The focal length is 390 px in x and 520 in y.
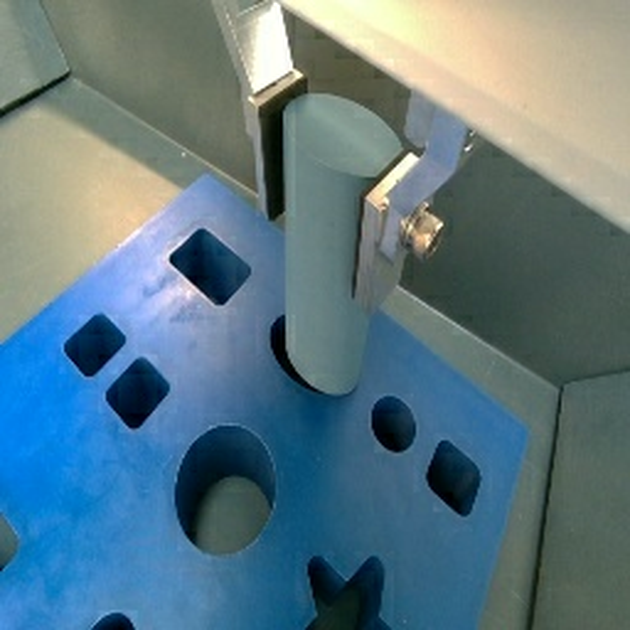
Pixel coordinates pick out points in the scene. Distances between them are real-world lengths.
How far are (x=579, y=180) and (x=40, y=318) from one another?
0.226m

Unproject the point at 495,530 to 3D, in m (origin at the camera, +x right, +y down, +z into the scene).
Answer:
(0.084, 0.072, 0.171)

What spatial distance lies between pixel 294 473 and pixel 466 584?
0.080 meters

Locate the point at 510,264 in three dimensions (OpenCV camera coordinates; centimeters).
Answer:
(13.6, -2.5, 25.7)

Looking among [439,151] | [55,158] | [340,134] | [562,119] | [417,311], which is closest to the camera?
[562,119]

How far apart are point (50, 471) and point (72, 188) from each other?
0.214m

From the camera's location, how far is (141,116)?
0.362m

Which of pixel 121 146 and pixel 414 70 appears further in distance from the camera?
pixel 121 146

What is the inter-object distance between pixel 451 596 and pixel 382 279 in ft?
0.343

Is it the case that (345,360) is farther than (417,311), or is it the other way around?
(417,311)

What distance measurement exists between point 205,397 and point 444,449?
0.393 ft

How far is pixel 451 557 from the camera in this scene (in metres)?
0.163

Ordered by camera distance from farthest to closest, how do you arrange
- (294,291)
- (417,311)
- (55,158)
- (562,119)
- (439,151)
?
(55,158)
(417,311)
(294,291)
(439,151)
(562,119)

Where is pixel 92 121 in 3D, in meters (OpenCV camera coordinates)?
(-0.201, -0.135, 0.356)

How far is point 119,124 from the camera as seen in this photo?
1.174 ft

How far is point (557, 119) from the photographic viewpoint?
6.0cm

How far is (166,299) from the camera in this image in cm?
21.0

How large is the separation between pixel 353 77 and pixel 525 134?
223 millimetres

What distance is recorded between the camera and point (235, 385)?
0.191 m

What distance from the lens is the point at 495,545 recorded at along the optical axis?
16.8cm

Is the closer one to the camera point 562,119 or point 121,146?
point 562,119

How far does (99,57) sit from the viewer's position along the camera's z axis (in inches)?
14.19

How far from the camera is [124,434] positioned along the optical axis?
0.173 meters
